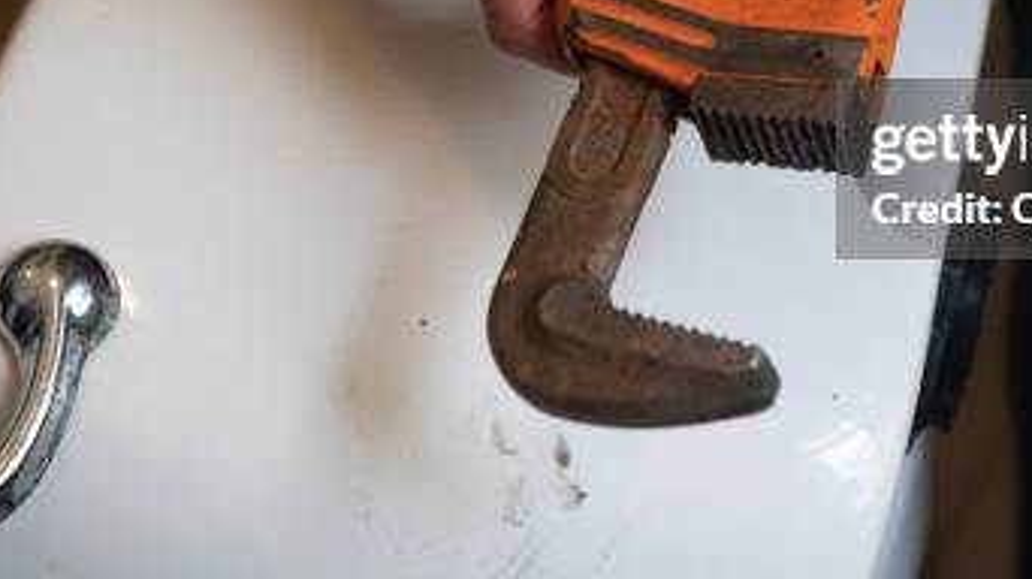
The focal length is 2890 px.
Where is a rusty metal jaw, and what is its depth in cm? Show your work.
Location: (580, 269)
Edges: (589, 64), (635, 423)
Size in pixels = √((635 − 589)² + (423 − 64)²) = 362 px
Actual size ≈ 10.8 cm
Depth = focal length × actual size ÷ size in pixels = 2890 × 10.8 ÷ 362 = 86.2 cm
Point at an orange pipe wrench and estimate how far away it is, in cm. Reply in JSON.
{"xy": [737, 37], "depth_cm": 88.7}
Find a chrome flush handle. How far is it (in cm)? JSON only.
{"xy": [49, 363], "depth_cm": 94.2}
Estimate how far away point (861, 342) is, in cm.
97.5
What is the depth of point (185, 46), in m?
1.022
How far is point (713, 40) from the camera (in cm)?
88.7
